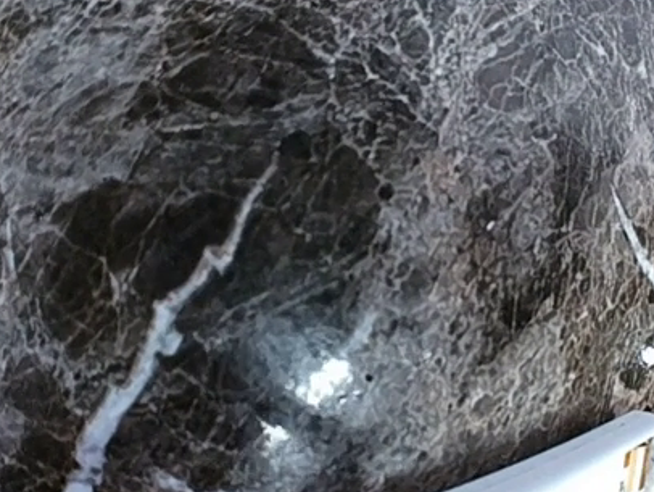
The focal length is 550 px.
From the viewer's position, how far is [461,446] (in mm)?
121

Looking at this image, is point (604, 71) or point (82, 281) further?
point (604, 71)

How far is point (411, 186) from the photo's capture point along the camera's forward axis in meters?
0.11

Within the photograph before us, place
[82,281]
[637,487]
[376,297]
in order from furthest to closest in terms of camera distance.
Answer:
[637,487], [376,297], [82,281]

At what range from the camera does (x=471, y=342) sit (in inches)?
4.75

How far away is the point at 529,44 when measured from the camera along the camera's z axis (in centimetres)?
12.4

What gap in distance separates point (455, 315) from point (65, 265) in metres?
0.08

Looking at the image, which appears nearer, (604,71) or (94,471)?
(94,471)

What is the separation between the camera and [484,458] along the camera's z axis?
0.409ft

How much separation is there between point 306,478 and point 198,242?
52mm

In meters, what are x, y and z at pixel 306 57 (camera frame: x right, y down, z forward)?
(-0.004, -0.036, 0.102)

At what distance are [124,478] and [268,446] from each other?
0.094 feet

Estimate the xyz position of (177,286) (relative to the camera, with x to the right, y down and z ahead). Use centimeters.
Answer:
(-2.6, 0.7, 9.5)

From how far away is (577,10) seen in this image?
0.13 metres

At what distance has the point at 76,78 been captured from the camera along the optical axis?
8.5 cm

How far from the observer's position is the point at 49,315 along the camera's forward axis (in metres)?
0.09

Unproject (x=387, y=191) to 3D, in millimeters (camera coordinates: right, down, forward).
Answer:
(12, -11, 110)

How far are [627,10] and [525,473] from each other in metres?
0.13

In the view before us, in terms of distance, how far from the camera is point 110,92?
88mm

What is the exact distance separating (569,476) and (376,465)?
4.9 cm

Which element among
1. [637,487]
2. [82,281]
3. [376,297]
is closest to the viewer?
[82,281]

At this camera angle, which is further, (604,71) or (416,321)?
(604,71)

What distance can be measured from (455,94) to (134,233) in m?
0.07
